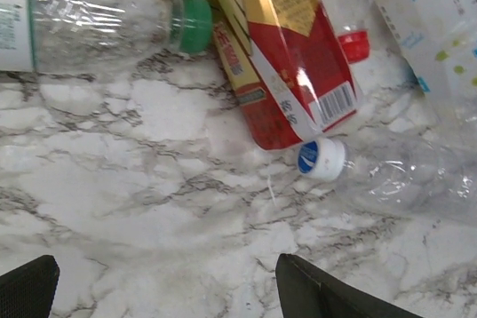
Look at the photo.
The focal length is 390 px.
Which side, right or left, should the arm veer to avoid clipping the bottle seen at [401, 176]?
Left
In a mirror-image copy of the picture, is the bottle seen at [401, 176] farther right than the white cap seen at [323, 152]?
No
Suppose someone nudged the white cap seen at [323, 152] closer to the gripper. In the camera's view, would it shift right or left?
Left
